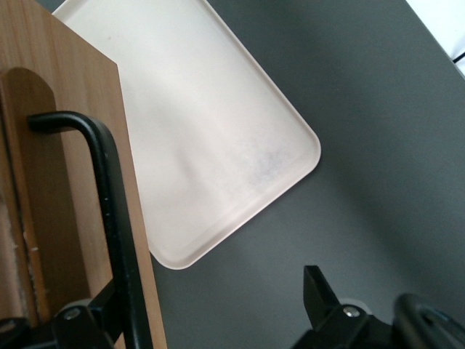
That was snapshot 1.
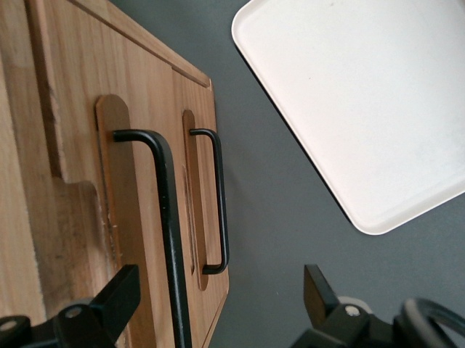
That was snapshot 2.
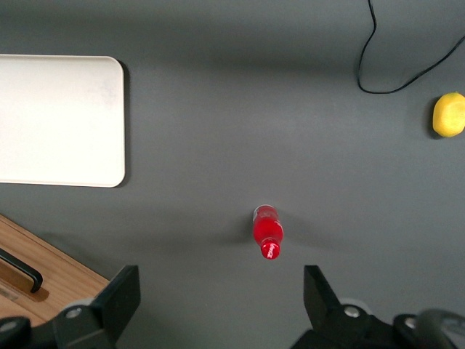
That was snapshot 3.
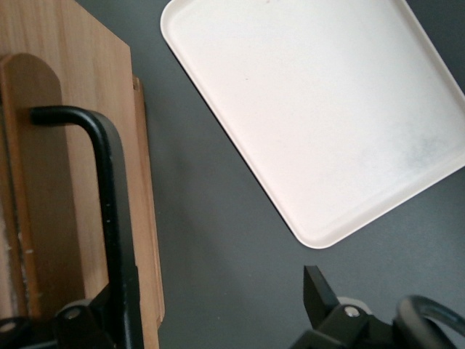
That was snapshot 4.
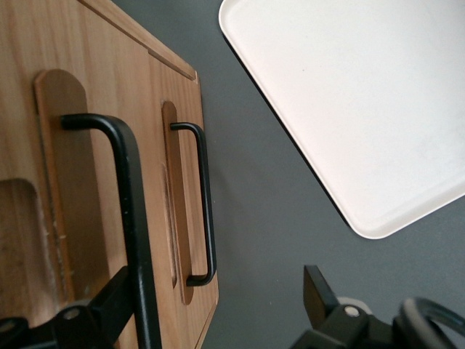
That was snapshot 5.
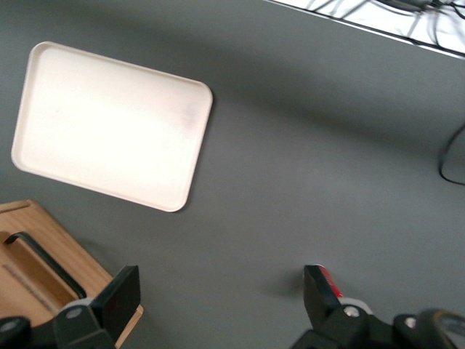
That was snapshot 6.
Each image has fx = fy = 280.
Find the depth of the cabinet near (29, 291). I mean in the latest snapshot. The cabinet near (29, 291) sits about 17.0 inches away.
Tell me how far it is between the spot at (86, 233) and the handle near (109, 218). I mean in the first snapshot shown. Just about 1.8 inches.
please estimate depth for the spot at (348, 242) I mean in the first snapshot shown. Maybe 14.4 inches.
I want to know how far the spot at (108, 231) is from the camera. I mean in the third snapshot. It's about 24.3 inches away.
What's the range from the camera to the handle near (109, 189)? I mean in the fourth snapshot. Roughly 4.3 inches.
